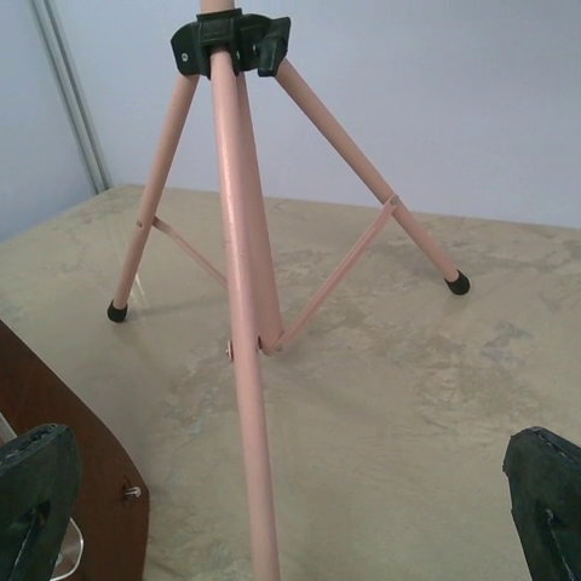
do i go right to grab the pink leg seen at (187, 84)? (Y/N) N.
Tell me the up/down offset of the joint seen at (254, 39) relative to the end effector's line of sight in the wrist image. Give it in metres. No need to be exact. Reply in plain English. The TCP, moving up or down in the tool frame to center on the joint seen at (254, 39), needs to go 0.08 m up.
How far does the joint seen at (254, 39) sit to either side of the jaws? Give it in metres. No need to be exact. Reply in plain English. The left/right gap between the gripper fingers and the joint seen at (254, 39) measures 0.02 m to the left.
Using the camera on my hand, how far up or down is the pink leg seen at (187, 84) from where I point? Give it in metres. No need to be exact. Reply in plain English. According to the wrist camera, the pink leg seen at (187, 84) sits relative to the claw's center line at 0.06 m up.
How deep is the joint seen at (254, 39) relative to the fingertips, in the gripper's pointing direction? Give it in metres. No need to be exact. Reply in plain English. To be level with the joint seen at (254, 39), the gripper must still advance 0.21 m.
what's the forward distance to the pink leg seen at (187, 84) from the fingertips along the gripper's pointing direction
Give it in metres. No need to be exact. Reply in plain English. The approach depth from the fingertips to the pink leg seen at (187, 84) is about 0.24 m.
